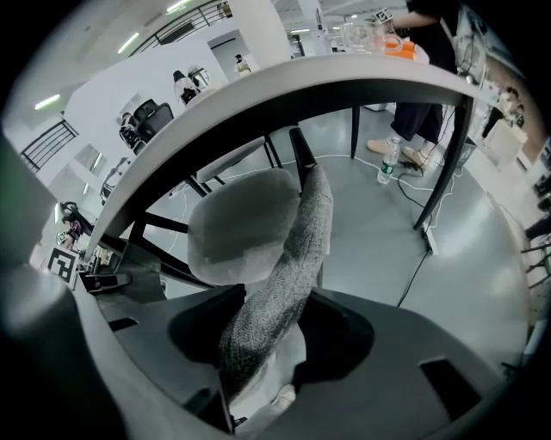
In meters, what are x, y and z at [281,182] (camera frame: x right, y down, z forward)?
(0.025, -0.101, 0.320)

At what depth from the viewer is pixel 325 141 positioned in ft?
3.528

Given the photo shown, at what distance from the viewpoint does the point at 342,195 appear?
0.769 metres

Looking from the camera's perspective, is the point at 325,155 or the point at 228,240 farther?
the point at 325,155

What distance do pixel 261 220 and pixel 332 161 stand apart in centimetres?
95.2

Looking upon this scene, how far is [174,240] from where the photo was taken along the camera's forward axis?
116.3 centimetres

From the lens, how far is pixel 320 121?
1.283 meters

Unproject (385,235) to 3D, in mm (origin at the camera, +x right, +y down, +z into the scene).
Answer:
(616, 69, 574)

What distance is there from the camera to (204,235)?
0.349 metres

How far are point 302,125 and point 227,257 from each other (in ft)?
5.563

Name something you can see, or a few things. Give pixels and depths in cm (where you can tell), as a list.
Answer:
- grey floor [379, 233]: 59.1 cm
- dark bench leg [448, 165]
- cable [417, 270]

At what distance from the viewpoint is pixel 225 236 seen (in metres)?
0.316

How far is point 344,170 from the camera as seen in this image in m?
0.852

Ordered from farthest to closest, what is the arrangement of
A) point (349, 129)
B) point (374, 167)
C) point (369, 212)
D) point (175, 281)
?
point (349, 129)
point (175, 281)
point (374, 167)
point (369, 212)

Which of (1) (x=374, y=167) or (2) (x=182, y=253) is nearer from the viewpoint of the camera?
(1) (x=374, y=167)

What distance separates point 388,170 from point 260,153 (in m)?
1.169

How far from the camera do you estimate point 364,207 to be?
682 millimetres

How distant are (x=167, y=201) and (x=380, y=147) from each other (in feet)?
8.722
